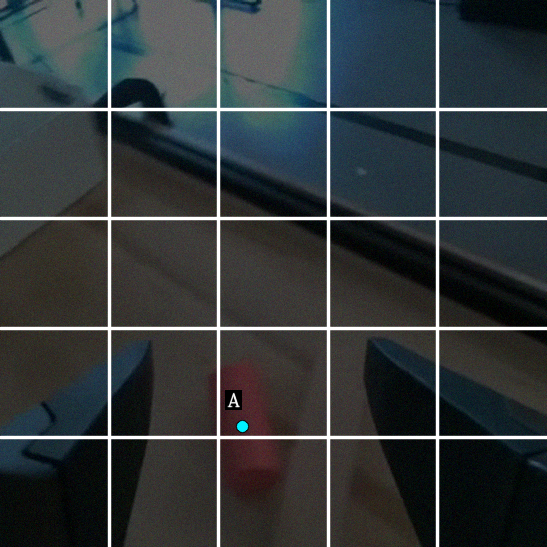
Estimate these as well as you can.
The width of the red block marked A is 3 cm.
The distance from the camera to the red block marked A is 26 cm.
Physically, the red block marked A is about 7 cm in length.
